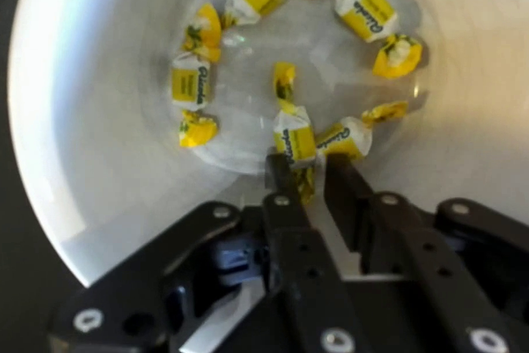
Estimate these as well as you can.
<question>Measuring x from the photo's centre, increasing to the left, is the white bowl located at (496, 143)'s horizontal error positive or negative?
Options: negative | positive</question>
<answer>negative</answer>
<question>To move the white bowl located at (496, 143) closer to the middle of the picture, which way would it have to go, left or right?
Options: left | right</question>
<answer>left</answer>
